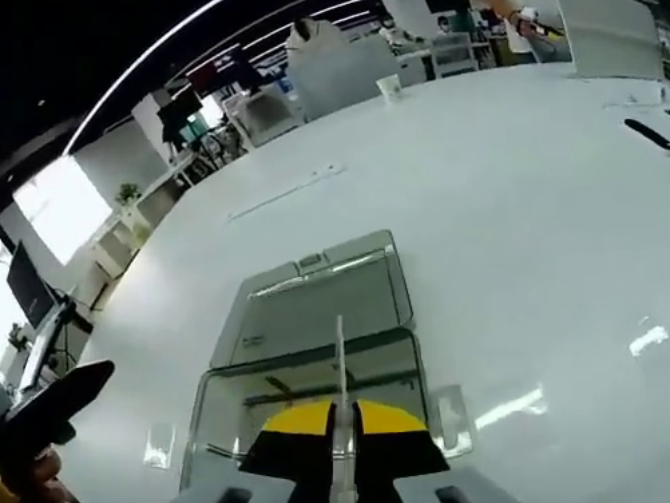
Prompt: What depth would a depth sensor at the camera report for the small cup near [388, 84]?
Response: roughly 72 cm

Prompt: What depth would a depth sensor at the camera report for the point at [125, 312]?
Response: roughly 49 cm

Prompt: If I'm looking through this camera, how far away is the point at [155, 209]?
Response: roughly 353 cm

Prompt: How far is the point at [474, 345] from where the picture was taken?
Response: roughly 17 cm

Prompt: Let me know the depth of the point at [380, 393].
Response: roughly 17 cm

Prompt: The white table near [526, 245] — depth?
Response: roughly 21 cm

